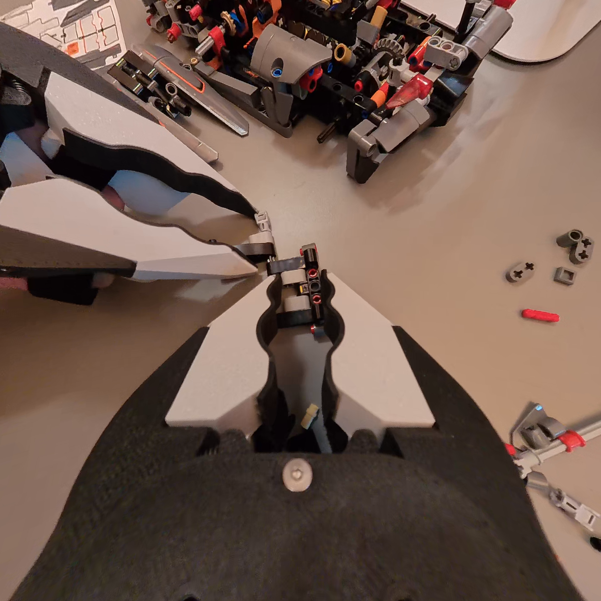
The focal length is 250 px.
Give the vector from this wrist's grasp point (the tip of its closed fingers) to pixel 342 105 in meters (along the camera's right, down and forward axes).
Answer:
(0.025, -0.104, 0.001)

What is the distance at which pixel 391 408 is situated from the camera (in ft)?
0.217

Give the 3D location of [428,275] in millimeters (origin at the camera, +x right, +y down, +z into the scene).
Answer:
(75, -15, 148)

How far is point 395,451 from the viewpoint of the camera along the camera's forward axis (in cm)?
6.0

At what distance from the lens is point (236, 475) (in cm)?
4.9

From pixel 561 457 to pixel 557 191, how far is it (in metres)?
0.146

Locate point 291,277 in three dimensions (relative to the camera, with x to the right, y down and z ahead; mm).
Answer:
(-5, -14, 149)

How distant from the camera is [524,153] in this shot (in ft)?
0.519

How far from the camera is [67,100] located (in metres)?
0.103

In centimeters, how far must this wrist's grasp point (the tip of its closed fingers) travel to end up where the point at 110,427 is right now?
11.2

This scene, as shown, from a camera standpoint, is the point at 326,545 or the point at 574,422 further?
the point at 574,422

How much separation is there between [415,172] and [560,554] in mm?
207

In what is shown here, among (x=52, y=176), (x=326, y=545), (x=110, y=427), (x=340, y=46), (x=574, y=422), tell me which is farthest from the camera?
(x=340, y=46)

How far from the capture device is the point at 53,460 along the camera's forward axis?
14.8 centimetres

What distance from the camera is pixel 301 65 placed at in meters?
0.136

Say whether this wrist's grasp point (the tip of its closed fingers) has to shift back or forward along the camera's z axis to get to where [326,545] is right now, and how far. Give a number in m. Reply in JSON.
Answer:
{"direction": "back", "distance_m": 0.112}

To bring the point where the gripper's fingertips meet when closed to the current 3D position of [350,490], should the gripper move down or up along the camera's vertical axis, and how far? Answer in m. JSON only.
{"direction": "down", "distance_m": 0.050}

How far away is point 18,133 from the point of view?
0.102 meters

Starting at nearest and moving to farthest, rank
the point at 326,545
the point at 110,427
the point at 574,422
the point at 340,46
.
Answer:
1. the point at 326,545
2. the point at 110,427
3. the point at 574,422
4. the point at 340,46

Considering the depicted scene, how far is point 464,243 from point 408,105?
84mm

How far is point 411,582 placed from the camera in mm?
38

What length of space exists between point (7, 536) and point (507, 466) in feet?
0.805

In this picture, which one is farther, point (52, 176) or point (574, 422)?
point (574, 422)

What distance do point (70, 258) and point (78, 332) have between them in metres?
0.105

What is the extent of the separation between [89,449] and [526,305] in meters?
0.261

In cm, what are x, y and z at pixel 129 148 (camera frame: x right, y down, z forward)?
(-7.8, -6.9, 11.4)

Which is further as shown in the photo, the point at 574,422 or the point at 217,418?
the point at 574,422
